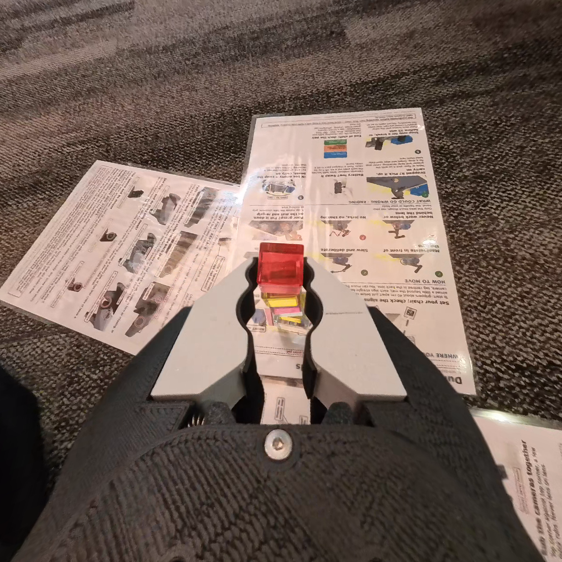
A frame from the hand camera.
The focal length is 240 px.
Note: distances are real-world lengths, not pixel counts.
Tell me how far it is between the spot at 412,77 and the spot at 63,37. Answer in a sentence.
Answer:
Measured in 3D, the distance from the spot at 412,77 to the spot at 63,37 is 0.903 m.
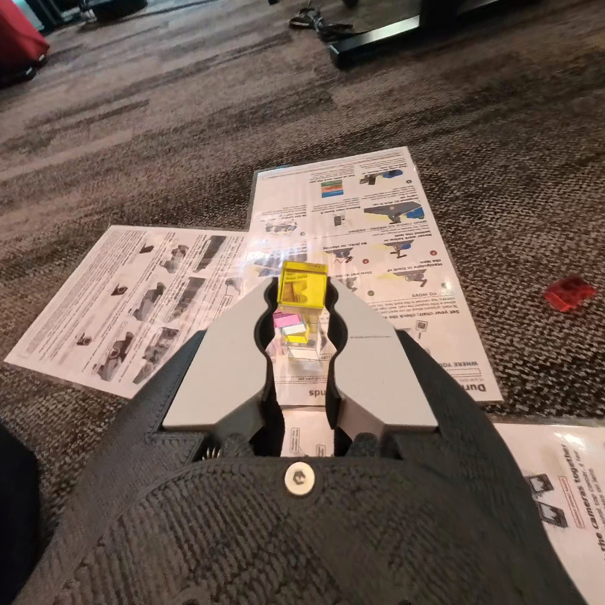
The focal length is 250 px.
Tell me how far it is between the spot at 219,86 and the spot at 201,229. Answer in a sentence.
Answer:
Measured in 3D, the distance from the spot at 219,86 to the spot at 201,229 is 0.617 m.
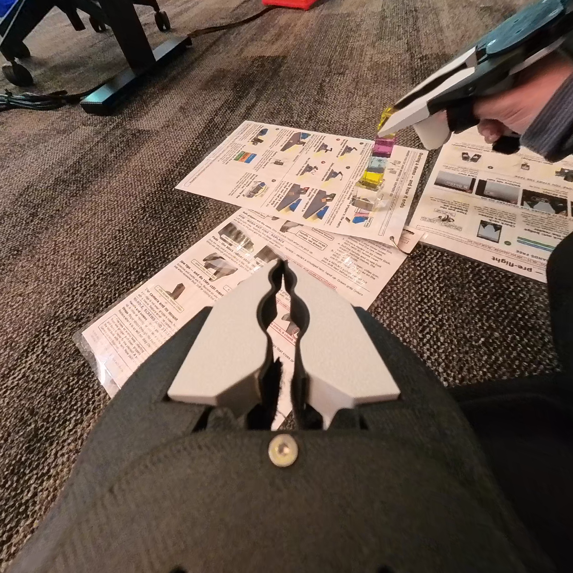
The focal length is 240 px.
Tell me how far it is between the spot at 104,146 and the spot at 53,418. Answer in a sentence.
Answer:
Measured in 3D, the distance from the spot at 104,146 to the spot at 53,418 is 0.618 m.
